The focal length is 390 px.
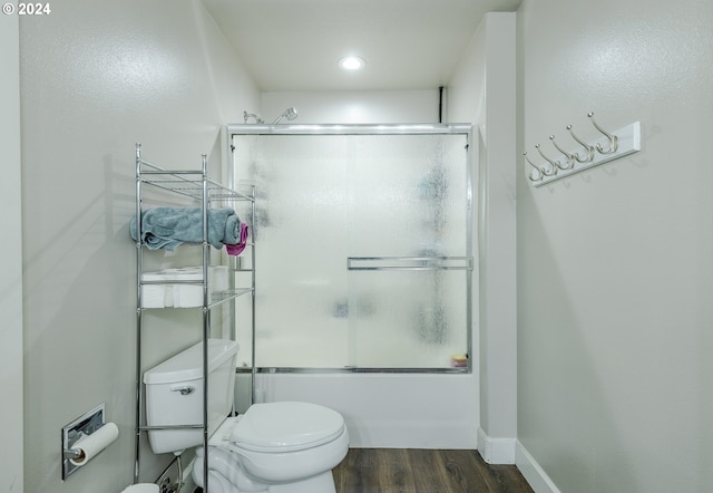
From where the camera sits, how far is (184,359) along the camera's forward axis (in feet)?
5.09

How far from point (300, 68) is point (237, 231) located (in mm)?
1721

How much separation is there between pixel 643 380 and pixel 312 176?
1756mm

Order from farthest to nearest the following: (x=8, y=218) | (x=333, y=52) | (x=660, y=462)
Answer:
(x=333, y=52) → (x=660, y=462) → (x=8, y=218)

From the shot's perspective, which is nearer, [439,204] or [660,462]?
[660,462]

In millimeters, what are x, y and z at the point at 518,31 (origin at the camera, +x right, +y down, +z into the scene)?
(837, -1107, 2002)

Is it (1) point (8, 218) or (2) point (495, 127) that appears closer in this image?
(1) point (8, 218)

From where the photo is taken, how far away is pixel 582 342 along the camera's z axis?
1.45 meters

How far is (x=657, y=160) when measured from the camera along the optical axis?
1078 mm

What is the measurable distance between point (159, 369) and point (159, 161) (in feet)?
2.62

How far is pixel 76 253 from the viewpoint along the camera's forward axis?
1.09m

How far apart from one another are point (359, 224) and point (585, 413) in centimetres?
138

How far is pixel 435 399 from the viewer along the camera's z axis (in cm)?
220

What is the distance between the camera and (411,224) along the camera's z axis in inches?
88.1

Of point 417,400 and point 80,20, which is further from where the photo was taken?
point 417,400

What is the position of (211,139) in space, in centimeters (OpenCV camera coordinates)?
(-77, -57, 206)

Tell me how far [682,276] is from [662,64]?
58 centimetres

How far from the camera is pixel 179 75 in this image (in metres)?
1.69

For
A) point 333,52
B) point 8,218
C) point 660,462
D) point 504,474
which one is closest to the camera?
point 8,218

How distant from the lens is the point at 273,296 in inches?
88.6

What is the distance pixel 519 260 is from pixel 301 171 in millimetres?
1297

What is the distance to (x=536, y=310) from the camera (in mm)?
1823

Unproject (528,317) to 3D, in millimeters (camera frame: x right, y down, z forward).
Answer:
(848, 349, 1911)
